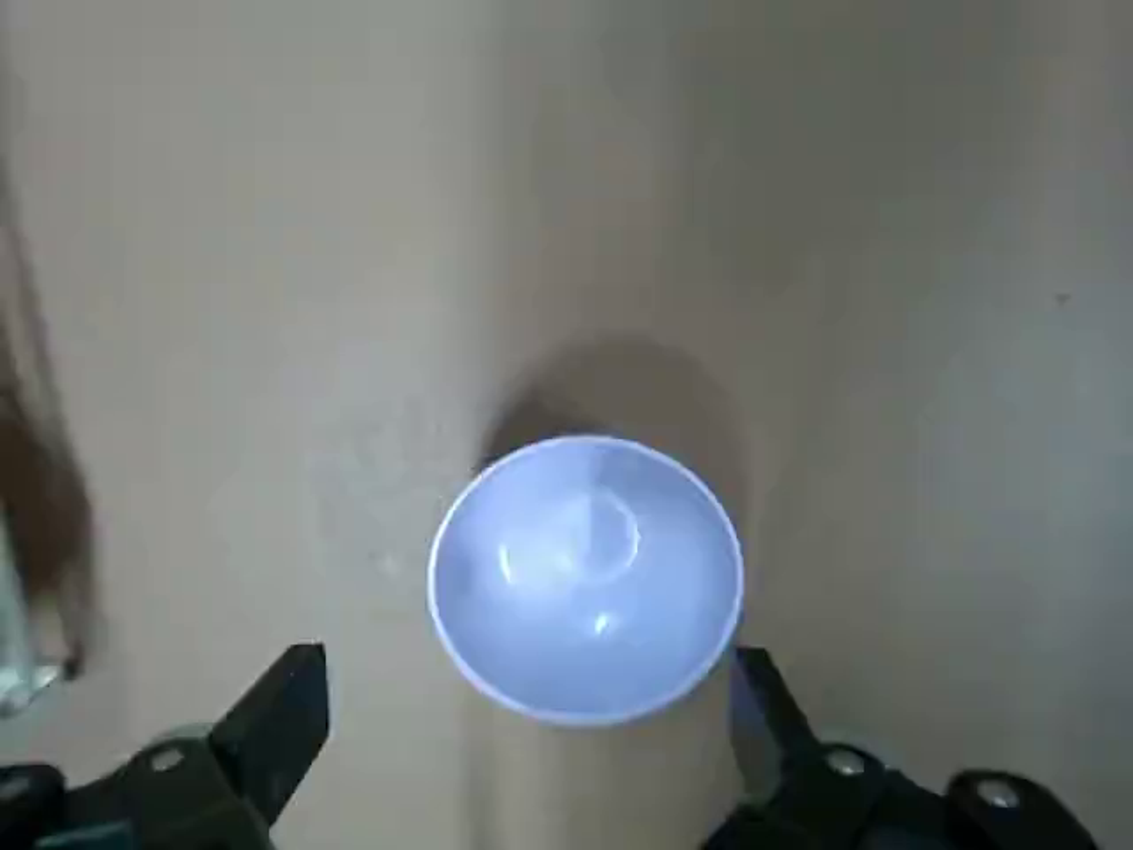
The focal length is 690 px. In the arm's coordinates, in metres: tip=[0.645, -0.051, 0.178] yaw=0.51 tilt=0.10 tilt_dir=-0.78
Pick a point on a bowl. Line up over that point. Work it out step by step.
Bowl: pixel (588, 558)
Where the gripper would land: (547, 466)
Gap right in the picture: about 0.019 m
Gap up in the picture: about -0.052 m
Picture right, in the arm's axes = (cos(yaw), sin(yaw)) = (cos(0.51), sin(0.51)) = (0.873, 0.488)
Picture up, in the arm's axes = (-sin(yaw), cos(yaw)) = (-0.488, 0.873)
Move = gap right * picture right + gap up * picture up = 0.019 * (0.873, 0.488) + (-0.052) * (-0.488, 0.873) = (0.042, -0.036) m
New position = tip + move = (0.645, -0.051) + (0.042, -0.036) = (0.687, -0.087) m
Length of the move = sqrt(0.042^2 + (-0.036)^2) = 0.055 m
Lined up to begin with (within 0.02 m)? 0.055 >= 0.02, so no
